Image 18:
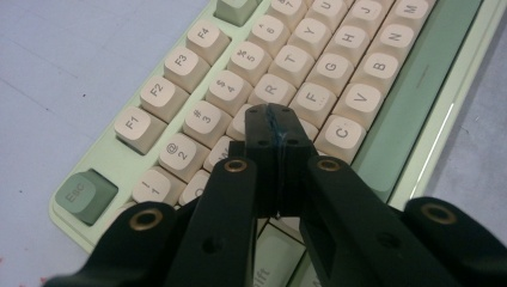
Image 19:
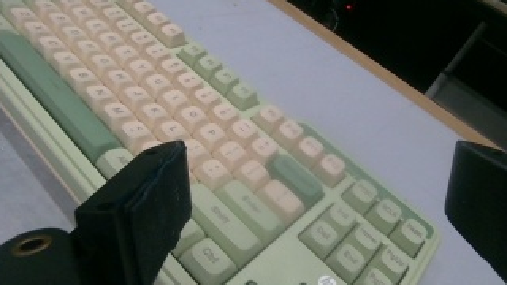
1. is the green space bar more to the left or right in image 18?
right
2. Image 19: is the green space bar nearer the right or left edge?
left
